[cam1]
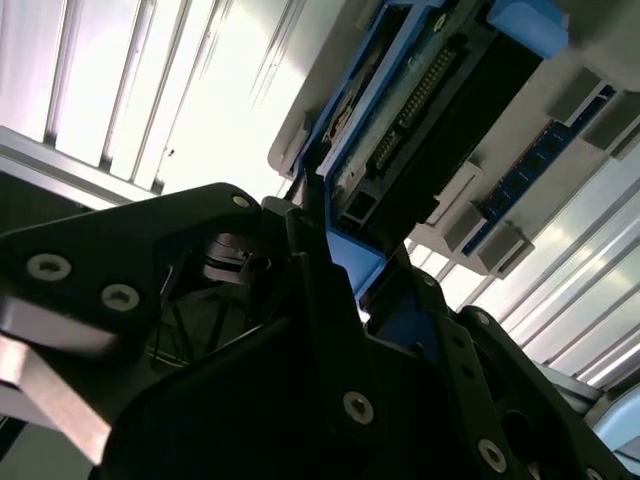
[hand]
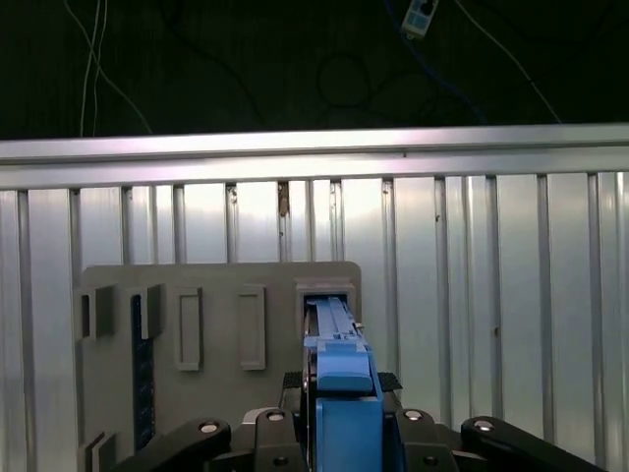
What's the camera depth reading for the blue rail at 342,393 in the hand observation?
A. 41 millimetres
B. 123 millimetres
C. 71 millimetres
B.
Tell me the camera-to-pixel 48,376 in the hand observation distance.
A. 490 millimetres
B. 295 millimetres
B.
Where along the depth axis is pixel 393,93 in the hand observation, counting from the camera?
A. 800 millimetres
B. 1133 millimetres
B.
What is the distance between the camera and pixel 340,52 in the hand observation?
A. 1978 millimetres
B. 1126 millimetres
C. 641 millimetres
B.
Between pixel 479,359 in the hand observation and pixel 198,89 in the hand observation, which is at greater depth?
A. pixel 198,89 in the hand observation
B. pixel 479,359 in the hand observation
A.
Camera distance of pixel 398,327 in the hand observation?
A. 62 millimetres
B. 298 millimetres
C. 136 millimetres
B.
